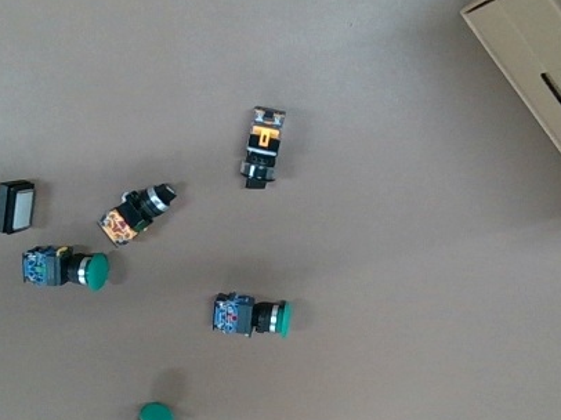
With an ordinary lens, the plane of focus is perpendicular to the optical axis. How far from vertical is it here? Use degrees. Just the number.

78

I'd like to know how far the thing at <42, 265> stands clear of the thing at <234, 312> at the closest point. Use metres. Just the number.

0.11

